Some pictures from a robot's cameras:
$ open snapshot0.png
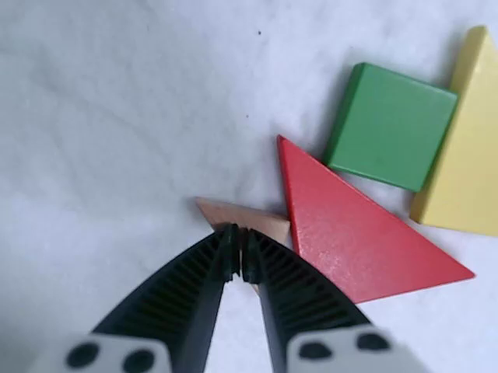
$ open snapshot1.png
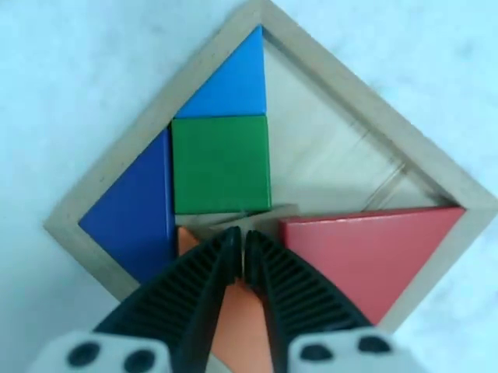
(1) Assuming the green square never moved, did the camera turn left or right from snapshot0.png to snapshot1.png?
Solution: right
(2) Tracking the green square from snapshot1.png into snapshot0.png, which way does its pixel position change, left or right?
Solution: right
